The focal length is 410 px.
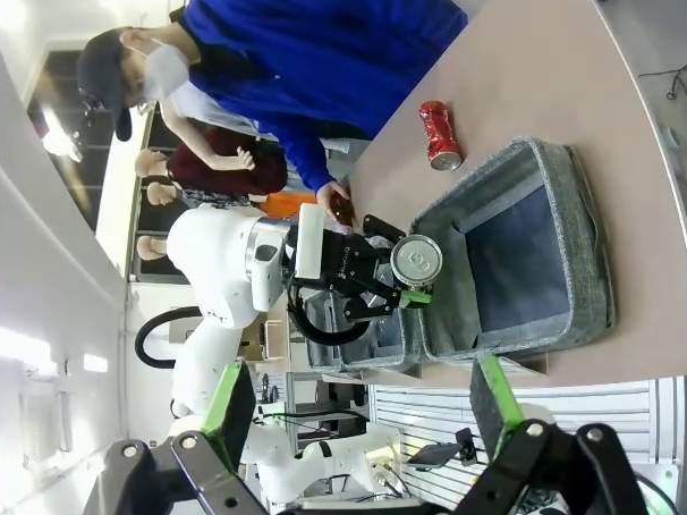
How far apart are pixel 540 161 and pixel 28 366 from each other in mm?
3120

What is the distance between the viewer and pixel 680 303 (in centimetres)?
29.6

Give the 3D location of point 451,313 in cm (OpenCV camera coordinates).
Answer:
(16.9, 8.7, 62.1)

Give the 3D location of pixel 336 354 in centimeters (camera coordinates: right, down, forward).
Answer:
(-2.2, 28.6, 118.9)

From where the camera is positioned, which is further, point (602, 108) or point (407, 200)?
point (407, 200)

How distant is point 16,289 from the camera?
213.0 centimetres

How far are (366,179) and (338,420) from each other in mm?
2029

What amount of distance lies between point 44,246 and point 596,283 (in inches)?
136.42

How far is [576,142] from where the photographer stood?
0.427 m

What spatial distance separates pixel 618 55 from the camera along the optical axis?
353 mm

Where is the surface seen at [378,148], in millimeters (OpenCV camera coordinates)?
(84, -269, 983)

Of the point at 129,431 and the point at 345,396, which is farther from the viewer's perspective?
the point at 129,431

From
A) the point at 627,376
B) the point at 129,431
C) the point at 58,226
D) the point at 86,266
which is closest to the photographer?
the point at 627,376

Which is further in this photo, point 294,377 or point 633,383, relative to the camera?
point 294,377

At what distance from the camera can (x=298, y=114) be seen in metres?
0.933

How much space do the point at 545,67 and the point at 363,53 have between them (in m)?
0.430

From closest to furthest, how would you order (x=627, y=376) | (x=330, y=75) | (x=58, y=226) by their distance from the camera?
1. (x=627, y=376)
2. (x=330, y=75)
3. (x=58, y=226)

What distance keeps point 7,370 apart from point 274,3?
259.2 cm

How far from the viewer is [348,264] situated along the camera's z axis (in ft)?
1.560

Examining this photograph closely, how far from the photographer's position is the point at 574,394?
0.558 m

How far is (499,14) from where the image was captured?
54.3 cm

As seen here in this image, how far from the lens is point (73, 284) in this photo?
3250 mm

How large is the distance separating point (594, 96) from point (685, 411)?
1.369 feet
